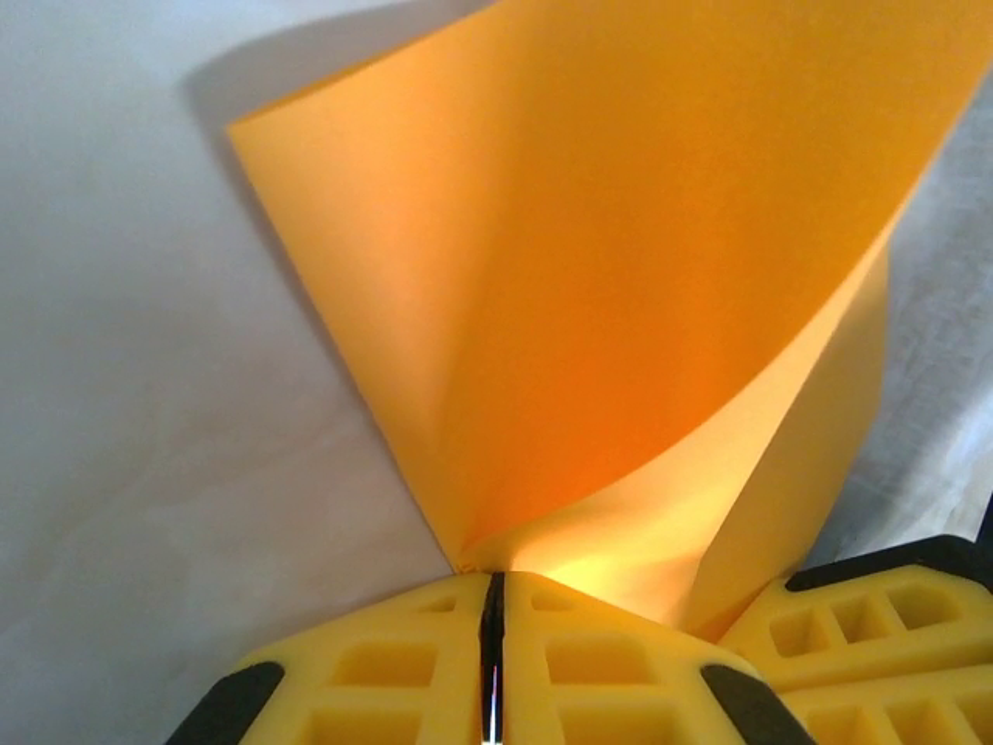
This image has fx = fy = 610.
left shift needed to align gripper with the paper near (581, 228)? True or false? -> false
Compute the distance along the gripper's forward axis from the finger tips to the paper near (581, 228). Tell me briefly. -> About 0.7 cm.
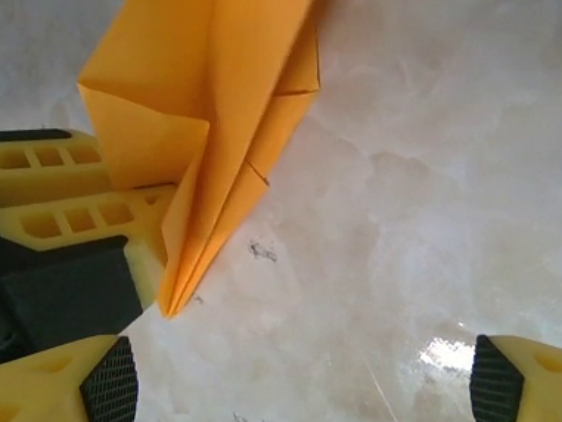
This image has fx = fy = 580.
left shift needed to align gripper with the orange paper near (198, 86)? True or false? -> true
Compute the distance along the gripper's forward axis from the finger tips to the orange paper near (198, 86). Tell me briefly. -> About 11.1 cm.
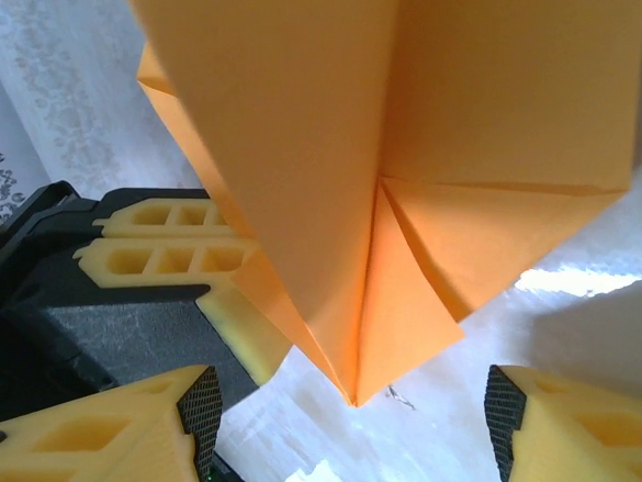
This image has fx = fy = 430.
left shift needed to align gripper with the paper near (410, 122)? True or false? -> false
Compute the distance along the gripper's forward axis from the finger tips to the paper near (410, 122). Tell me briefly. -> About 2.4 cm.
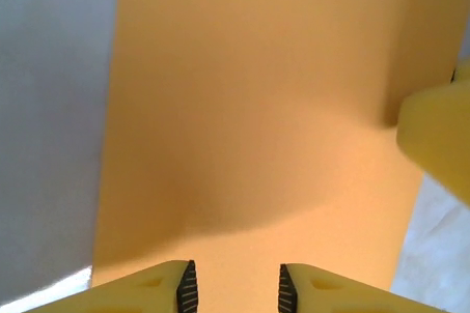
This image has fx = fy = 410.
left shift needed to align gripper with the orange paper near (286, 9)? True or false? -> false
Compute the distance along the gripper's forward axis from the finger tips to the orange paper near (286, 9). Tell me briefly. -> About 4.3 cm.
